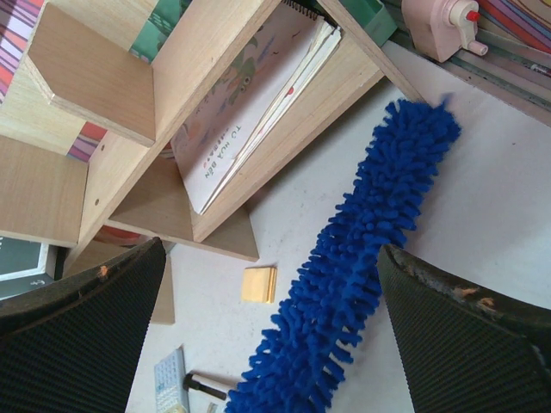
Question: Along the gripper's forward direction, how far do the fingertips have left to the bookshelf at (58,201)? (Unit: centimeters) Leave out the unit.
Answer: 19.4

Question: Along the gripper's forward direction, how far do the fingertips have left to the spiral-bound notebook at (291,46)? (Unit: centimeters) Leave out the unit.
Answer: 30.5

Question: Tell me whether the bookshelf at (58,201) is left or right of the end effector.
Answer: left

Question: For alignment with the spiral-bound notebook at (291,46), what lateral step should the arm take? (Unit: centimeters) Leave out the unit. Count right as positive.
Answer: 1.8

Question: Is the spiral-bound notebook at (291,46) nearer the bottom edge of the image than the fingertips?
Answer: no

